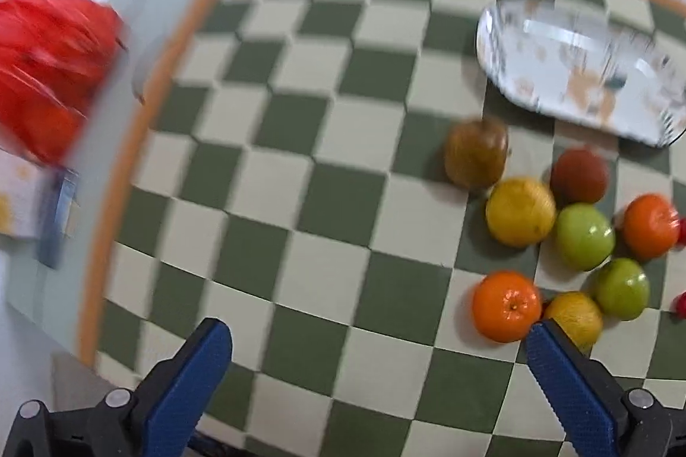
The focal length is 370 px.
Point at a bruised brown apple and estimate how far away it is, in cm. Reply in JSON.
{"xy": [478, 145], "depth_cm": 28.2}
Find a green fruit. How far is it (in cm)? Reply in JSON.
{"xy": [583, 233], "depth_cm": 27.2}
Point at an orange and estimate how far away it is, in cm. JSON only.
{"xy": [508, 305], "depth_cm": 27.1}
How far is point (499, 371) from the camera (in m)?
0.293
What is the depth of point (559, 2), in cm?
37.4
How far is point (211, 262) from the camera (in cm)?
34.8
